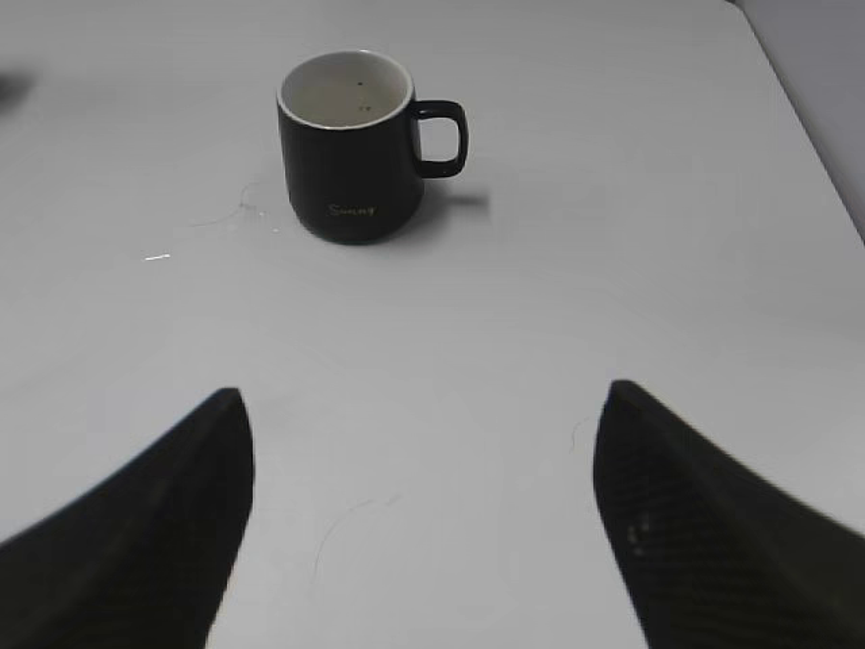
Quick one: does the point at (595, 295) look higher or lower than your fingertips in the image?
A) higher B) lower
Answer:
A
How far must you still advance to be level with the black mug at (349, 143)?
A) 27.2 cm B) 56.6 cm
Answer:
A
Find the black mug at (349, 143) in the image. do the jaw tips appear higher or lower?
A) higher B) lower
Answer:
B
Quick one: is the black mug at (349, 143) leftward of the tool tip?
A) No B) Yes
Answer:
B
